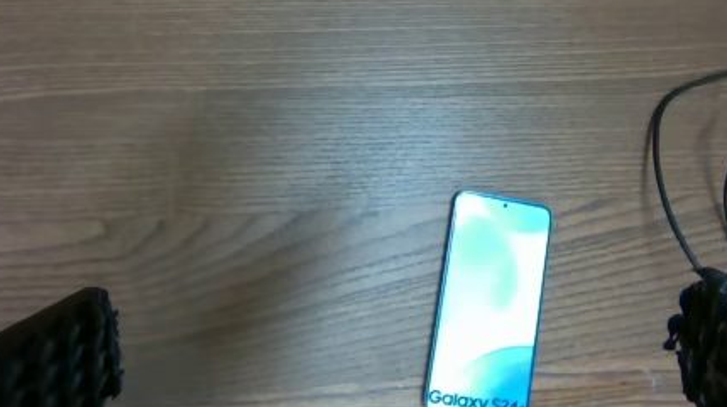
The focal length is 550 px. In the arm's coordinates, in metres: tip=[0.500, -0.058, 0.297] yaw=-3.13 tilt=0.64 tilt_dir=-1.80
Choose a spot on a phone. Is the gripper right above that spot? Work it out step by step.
Phone: pixel (477, 392)
Where the gripper would land: (305, 241)
Offset right in the image ≈ 0.122 m
Offset up in the image ≈ -0.104 m
Image right, in the arm's axes = (cos(yaw), sin(yaw)) = (cos(-3.13), sin(-3.13)) = (-1.000, -0.012)
Image up, in the arm's axes = (-sin(yaw), cos(yaw)) = (0.012, -1.000)
Move = offset right × image right + offset up × image up = 0.122 × (-1.000, -0.012) + (-0.104) × (0.012, -1.000) = (-0.123, 0.103) m
Target = tip + move = (0.500, -0.058) + (-0.123, 0.103) = (0.377, 0.045) m
Distance to move = √((-0.123)² + 0.103²) = 0.160 m
Lined up (within 0.02 m)? 0.160 ≥ 0.02, so no
